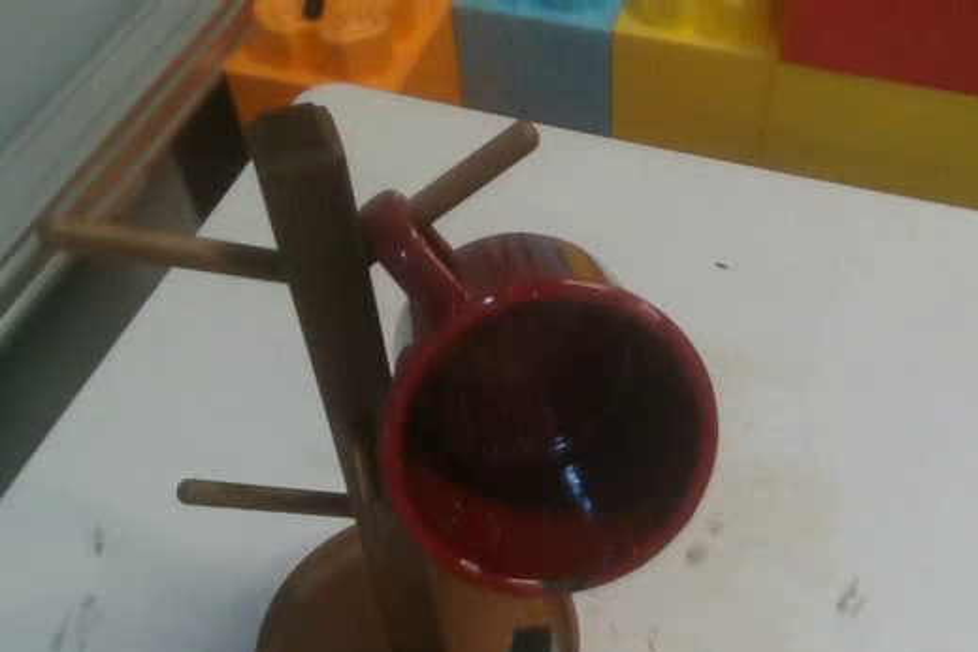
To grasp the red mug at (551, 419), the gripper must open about 0.091 meters.
